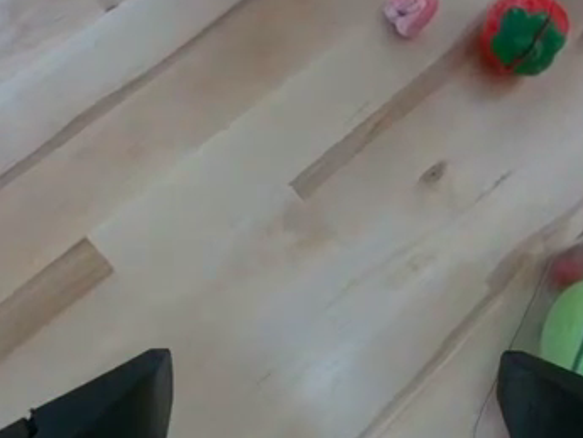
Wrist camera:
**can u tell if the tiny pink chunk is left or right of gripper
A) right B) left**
A)

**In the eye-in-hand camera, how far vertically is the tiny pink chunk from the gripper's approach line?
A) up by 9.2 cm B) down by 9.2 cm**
A)

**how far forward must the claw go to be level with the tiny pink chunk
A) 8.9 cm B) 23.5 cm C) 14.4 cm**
B)

